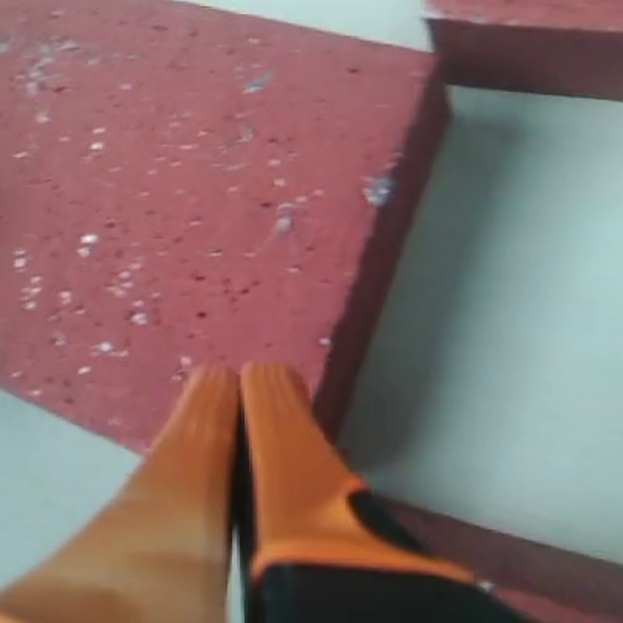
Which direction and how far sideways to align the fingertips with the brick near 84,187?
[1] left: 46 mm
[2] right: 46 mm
1
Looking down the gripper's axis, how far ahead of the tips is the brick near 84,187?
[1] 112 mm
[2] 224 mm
1
